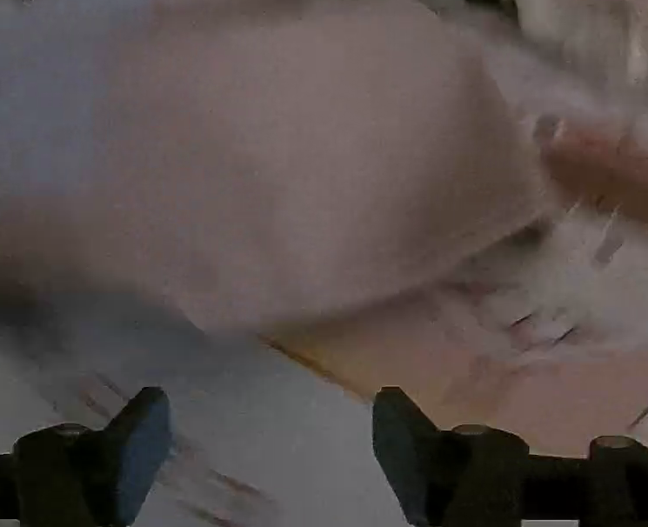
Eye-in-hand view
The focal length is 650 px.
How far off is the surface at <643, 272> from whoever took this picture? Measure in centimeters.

26.8cm.

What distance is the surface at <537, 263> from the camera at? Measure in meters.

0.275m.

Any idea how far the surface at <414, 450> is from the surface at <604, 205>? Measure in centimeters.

23.9cm.

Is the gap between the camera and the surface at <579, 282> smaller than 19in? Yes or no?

Yes.

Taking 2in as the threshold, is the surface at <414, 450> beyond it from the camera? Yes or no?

Yes.

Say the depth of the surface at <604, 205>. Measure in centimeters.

29.6cm.

